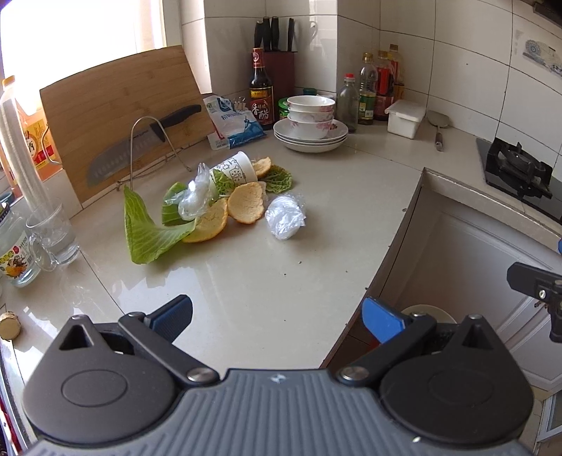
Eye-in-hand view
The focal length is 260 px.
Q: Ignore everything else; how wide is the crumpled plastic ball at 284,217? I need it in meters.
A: Probably around 0.053 m.
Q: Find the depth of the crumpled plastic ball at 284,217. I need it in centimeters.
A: About 34.8 cm.
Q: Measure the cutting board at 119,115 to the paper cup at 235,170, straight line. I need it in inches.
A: Just about 10.7 in.
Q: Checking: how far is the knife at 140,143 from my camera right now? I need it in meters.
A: It's 0.445 m away.
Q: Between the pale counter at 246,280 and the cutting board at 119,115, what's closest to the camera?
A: That's the pale counter.
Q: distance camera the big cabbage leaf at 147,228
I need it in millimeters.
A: Its depth is about 370 mm.
